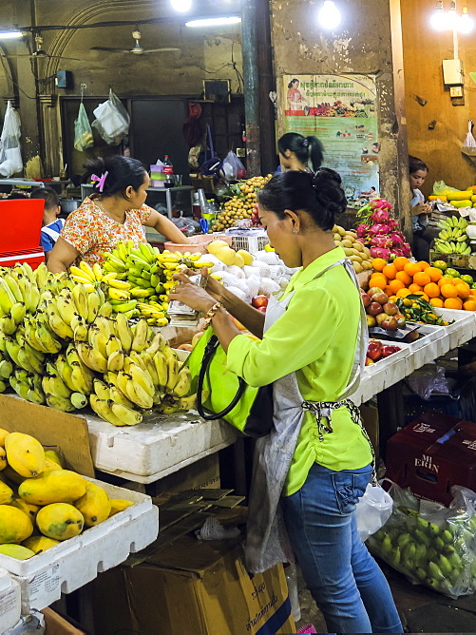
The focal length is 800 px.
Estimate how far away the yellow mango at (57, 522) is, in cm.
213.9
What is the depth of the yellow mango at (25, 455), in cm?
225.0
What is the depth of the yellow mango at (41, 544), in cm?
215.8
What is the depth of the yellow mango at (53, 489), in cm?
220.9
